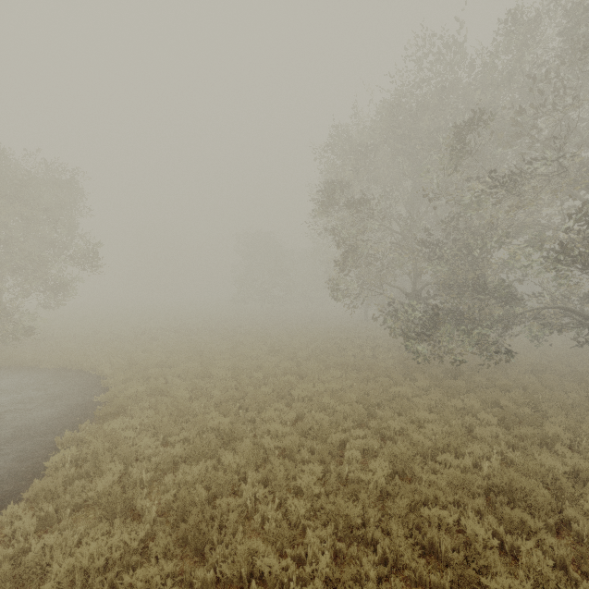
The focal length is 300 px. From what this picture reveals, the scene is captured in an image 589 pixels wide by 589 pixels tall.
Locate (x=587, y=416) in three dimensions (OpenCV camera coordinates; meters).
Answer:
(10.20, 4.25, 10.31)

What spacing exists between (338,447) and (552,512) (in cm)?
453

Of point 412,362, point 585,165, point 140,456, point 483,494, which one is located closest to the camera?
point 483,494

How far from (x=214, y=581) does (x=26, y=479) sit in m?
5.39

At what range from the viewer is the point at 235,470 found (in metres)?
6.82

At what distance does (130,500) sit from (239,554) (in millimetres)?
2500

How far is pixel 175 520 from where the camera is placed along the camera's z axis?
565 centimetres

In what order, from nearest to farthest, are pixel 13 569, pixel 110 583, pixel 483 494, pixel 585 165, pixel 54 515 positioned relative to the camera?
1. pixel 110 583
2. pixel 13 569
3. pixel 54 515
4. pixel 483 494
5. pixel 585 165

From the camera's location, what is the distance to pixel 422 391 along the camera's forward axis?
12.2 meters

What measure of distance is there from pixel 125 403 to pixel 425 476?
9.14 m

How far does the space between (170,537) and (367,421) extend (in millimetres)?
6744

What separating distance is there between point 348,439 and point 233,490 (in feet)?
11.7

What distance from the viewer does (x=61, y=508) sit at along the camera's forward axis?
5.58 meters

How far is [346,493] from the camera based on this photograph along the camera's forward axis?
19.4 ft

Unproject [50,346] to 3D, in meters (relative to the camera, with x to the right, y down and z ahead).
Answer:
(-14.61, 3.11, 17.70)

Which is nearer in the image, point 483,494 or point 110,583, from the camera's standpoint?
point 110,583

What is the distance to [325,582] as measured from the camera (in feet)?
14.9

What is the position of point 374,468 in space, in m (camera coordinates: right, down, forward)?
(1.86, 4.06, 6.92)

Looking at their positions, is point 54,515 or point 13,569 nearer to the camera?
point 13,569

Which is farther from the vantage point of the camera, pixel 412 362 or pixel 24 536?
pixel 412 362

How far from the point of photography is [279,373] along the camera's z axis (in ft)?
45.9

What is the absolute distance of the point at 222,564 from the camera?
4487 mm
